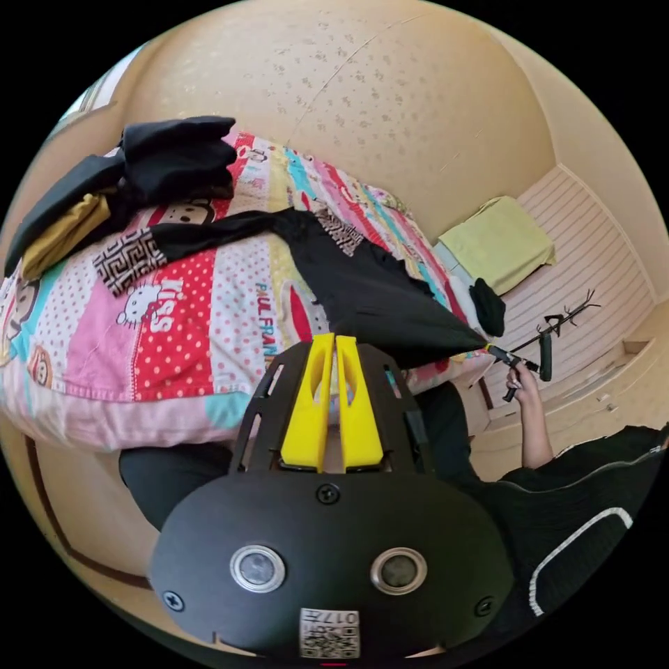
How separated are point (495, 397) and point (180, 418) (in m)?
2.976

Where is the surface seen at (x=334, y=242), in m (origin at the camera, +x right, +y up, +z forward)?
(-0.008, 0.294, 0.542)

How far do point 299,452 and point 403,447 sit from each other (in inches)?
1.49

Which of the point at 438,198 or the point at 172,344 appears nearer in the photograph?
the point at 172,344

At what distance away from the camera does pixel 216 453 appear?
23.3cm

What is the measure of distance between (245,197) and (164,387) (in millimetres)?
542

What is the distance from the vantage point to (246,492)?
44mm

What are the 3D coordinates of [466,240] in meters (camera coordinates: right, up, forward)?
(1.408, 1.091, 1.704)

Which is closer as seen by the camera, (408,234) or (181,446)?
(181,446)

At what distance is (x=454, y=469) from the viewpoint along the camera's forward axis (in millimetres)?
400

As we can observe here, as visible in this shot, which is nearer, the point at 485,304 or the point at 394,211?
the point at 485,304

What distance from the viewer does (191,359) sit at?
0.692 feet

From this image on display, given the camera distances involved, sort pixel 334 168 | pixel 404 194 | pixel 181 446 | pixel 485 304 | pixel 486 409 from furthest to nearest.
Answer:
pixel 486 409 > pixel 404 194 > pixel 334 168 > pixel 485 304 > pixel 181 446

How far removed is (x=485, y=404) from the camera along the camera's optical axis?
2.116 metres

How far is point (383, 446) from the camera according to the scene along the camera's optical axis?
0.213 feet

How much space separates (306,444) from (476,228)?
2517 millimetres

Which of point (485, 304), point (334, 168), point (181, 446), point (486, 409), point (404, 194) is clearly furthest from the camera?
point (486, 409)

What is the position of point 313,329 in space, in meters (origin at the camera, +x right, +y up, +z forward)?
(-0.044, 0.022, 0.360)

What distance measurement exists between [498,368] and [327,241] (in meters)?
2.546

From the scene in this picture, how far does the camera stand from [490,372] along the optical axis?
203.5 cm

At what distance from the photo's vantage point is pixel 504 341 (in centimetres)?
178.6

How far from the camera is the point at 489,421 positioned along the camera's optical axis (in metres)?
2.007

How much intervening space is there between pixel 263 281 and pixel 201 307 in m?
0.129
